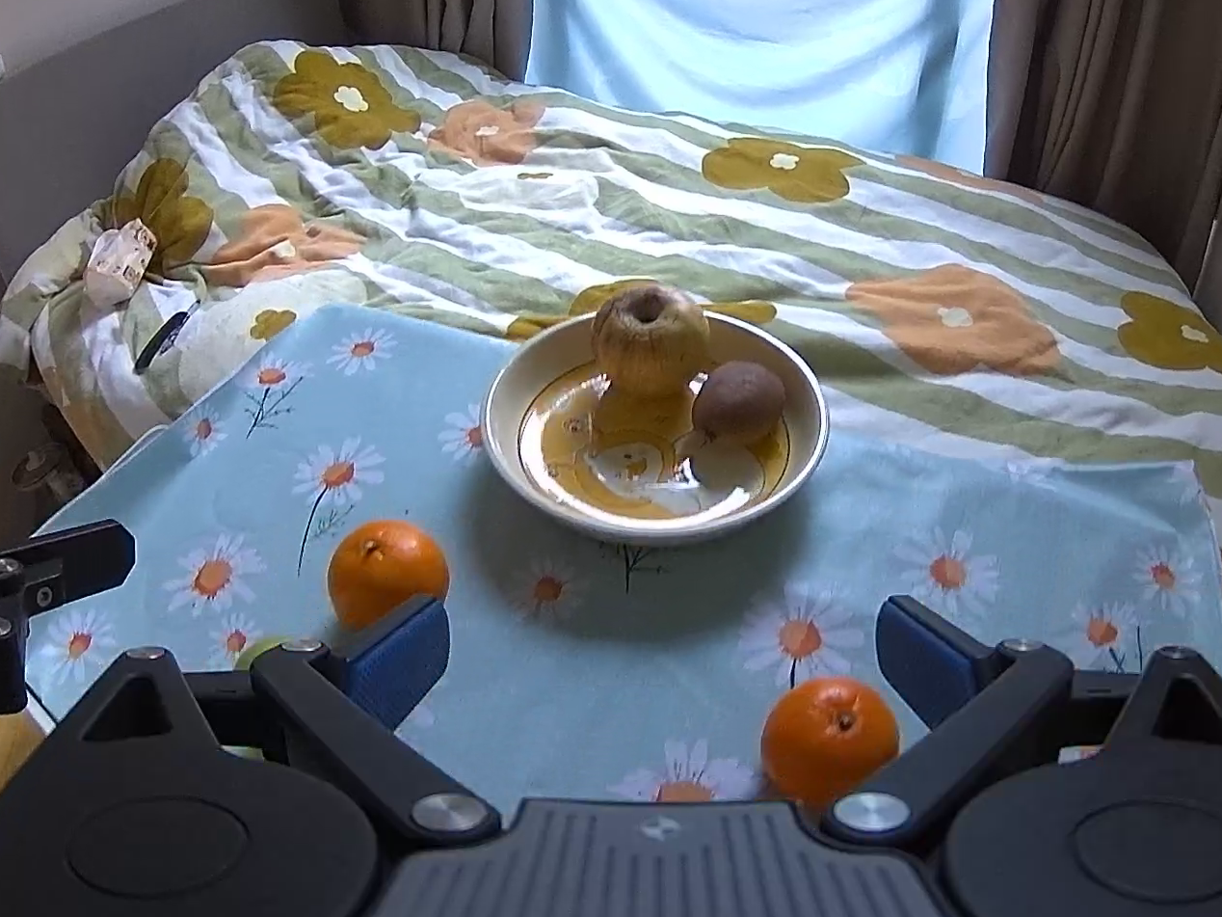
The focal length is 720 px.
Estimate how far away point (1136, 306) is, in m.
0.924
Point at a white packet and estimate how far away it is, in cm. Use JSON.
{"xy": [119, 256], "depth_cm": 87.9}
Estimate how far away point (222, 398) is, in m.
0.443
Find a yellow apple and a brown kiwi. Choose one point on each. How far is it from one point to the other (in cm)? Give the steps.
Yellow apple: pixel (650, 348), depth ≈ 41.5 cm
Brown kiwi: pixel (738, 403), depth ≈ 40.7 cm
Gap in the image plane ≈ 6.0 cm
Depth gap = 41.5 − 40.7 = 0.8 cm
Straight-line distance = √(gap in the image plane² + depth gap²) = √(6.0² + 0.8²) = 6.1 cm
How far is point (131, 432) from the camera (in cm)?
77.0
